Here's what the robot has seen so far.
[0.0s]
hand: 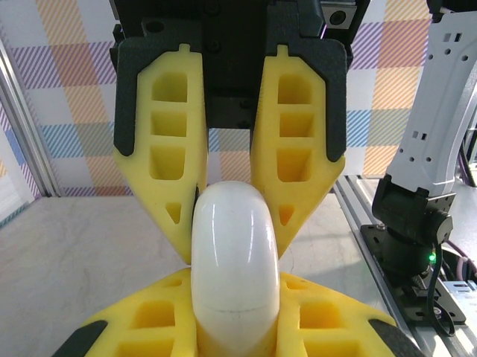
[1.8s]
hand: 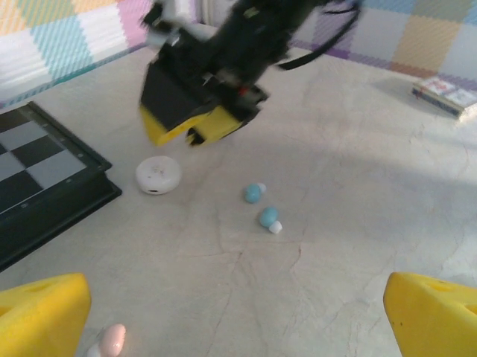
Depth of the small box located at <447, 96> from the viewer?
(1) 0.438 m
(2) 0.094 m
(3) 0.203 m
1
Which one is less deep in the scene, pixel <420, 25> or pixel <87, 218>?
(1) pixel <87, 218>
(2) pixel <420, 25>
1
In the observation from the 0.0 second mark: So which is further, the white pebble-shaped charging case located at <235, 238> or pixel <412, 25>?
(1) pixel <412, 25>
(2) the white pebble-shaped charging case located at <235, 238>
1
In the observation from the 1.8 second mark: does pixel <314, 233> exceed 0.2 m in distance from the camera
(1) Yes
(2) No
1
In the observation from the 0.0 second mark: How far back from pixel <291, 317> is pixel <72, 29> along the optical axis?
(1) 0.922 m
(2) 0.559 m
2
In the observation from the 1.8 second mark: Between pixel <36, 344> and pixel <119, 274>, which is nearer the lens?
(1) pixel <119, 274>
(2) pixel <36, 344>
2
